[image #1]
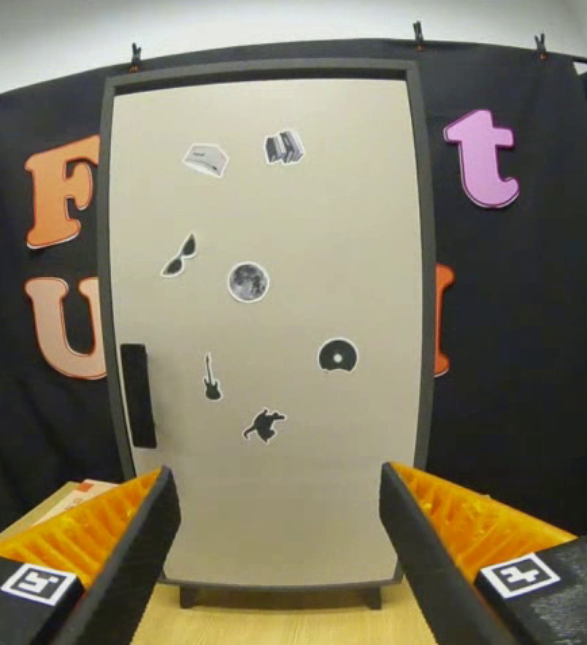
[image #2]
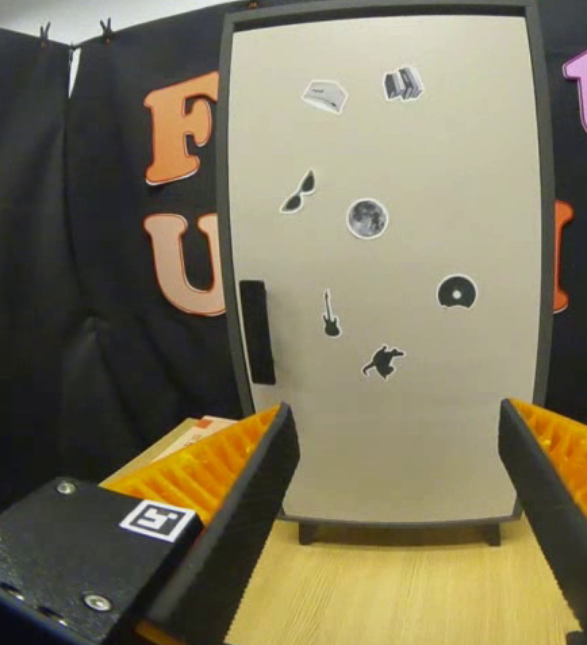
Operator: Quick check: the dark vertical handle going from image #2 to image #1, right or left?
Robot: left
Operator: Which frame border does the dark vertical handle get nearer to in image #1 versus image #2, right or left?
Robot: left
